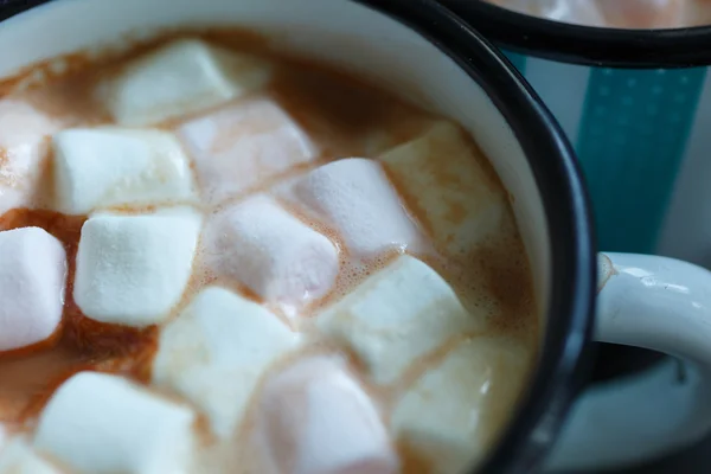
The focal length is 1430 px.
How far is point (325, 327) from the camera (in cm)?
14.7
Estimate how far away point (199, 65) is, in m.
0.17
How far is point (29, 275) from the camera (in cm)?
15.0
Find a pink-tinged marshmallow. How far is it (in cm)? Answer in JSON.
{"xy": [244, 146], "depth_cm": 16.1}
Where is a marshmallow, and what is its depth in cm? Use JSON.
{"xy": [180, 82], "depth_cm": 16.5}
